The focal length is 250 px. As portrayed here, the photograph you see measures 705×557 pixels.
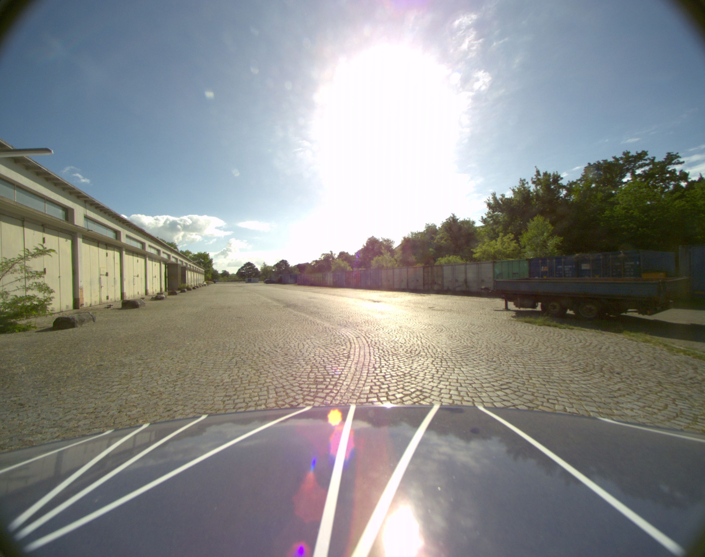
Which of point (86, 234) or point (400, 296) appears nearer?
point (86, 234)

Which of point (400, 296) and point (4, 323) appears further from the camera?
point (400, 296)

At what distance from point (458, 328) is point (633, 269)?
11657 mm

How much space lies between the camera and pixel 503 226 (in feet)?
124

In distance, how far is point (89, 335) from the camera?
7.07 meters

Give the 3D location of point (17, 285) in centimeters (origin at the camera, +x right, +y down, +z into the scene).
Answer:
(-1024, 14, 753)

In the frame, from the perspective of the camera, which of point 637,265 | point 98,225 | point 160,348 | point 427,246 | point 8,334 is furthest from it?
point 427,246

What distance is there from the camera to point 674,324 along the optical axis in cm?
780

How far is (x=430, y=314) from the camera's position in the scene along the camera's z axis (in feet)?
36.6

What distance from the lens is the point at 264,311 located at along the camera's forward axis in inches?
525

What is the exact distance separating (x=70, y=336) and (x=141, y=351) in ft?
11.7

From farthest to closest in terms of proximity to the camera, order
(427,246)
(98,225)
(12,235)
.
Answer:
1. (427,246)
2. (98,225)
3. (12,235)

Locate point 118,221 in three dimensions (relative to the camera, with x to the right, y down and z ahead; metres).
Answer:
(-15.43, -3.93, 16.23)

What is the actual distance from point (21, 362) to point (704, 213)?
47875mm

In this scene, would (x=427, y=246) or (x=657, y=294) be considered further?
(x=427, y=246)

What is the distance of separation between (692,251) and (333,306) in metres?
17.0

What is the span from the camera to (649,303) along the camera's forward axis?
687 cm

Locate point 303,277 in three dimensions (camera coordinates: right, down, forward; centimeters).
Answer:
(-1236, -86, 6048)

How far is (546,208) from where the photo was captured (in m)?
33.0

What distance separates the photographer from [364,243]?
7312 cm

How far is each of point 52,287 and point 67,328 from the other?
5481mm

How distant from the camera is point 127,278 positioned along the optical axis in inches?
727

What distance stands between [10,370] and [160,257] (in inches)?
1035
